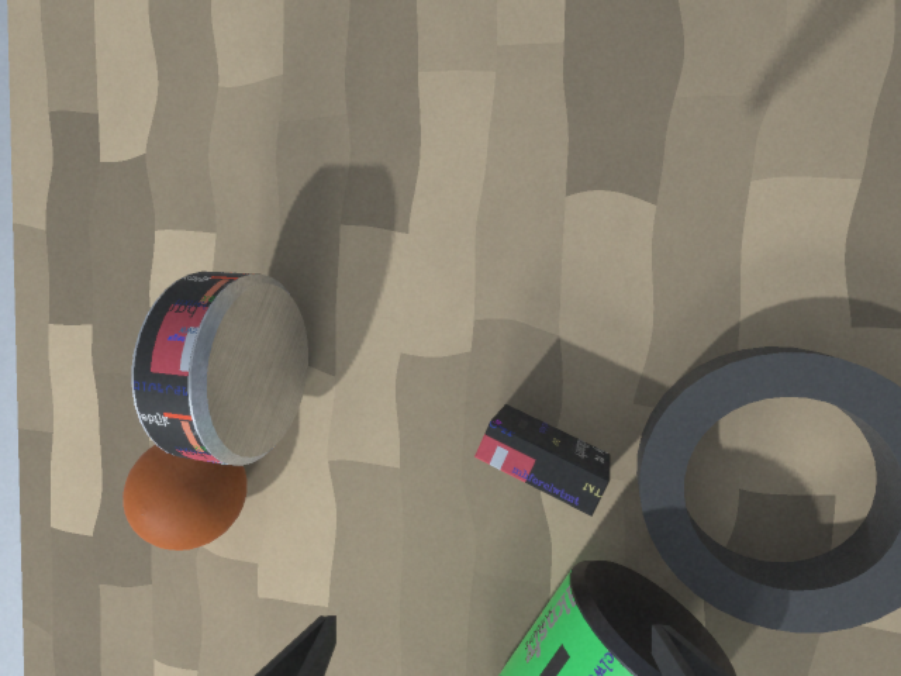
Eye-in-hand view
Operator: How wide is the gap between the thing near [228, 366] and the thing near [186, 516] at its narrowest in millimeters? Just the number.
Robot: 6
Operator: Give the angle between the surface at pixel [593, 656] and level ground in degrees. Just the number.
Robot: 37
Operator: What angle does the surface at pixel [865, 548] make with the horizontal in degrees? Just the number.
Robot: 90
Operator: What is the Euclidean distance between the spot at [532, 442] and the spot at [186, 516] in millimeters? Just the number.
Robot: 163
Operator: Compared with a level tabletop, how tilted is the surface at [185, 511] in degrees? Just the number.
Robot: 37
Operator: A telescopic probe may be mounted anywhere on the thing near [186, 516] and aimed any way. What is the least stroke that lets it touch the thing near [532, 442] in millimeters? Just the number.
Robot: 126
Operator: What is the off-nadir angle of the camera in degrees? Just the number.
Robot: 16
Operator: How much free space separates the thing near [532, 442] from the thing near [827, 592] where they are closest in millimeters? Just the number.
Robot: 12
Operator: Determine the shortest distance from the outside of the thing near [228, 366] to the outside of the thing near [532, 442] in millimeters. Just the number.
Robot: 97
